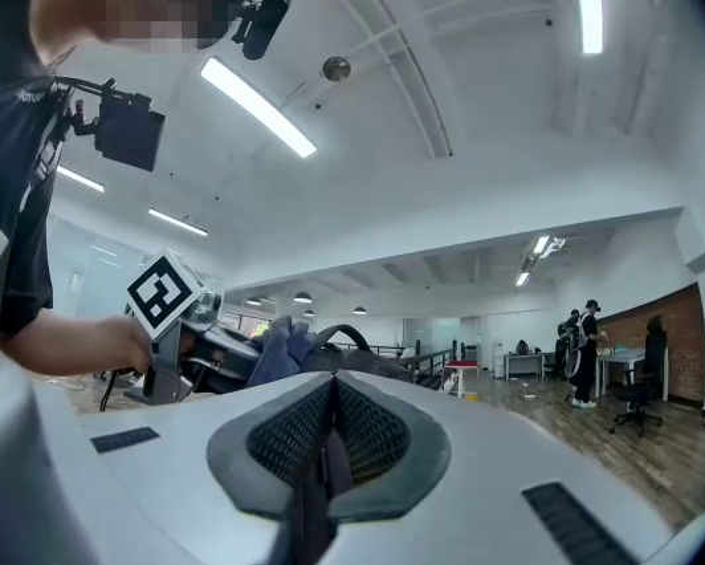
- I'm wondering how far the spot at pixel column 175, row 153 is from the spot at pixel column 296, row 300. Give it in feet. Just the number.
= 14.1
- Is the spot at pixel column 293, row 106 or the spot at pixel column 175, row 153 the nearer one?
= spot at pixel column 293, row 106
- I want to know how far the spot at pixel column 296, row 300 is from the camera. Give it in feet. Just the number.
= 17.5
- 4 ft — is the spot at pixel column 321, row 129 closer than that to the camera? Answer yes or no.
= no
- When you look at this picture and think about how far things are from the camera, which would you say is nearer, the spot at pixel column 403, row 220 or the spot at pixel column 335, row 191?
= spot at pixel column 403, row 220
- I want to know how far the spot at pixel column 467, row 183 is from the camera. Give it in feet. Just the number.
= 6.6
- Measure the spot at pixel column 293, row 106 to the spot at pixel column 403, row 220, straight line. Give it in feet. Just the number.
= 6.4
